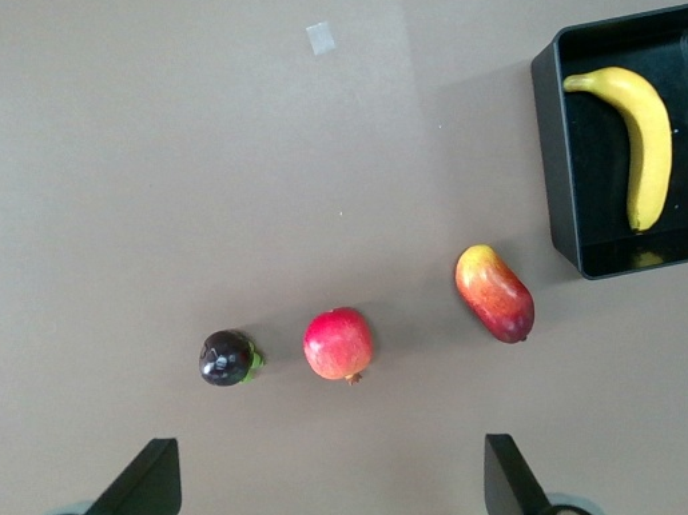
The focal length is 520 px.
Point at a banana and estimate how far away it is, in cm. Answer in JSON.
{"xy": [617, 86], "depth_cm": 53.2}
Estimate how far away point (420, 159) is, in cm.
58.3
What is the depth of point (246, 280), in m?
0.610
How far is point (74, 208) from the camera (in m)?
0.590
